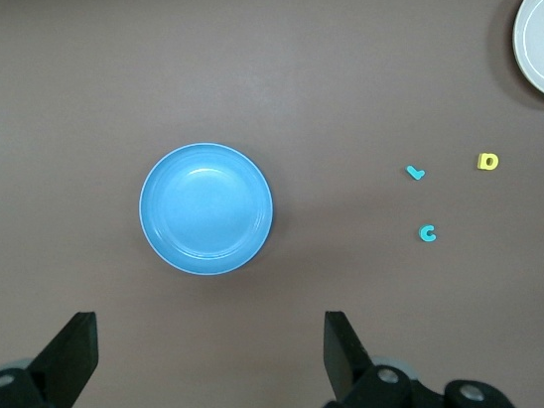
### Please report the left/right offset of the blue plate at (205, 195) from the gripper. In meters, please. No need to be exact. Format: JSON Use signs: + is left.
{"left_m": 0.04}

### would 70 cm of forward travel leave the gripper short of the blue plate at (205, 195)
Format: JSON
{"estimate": false}

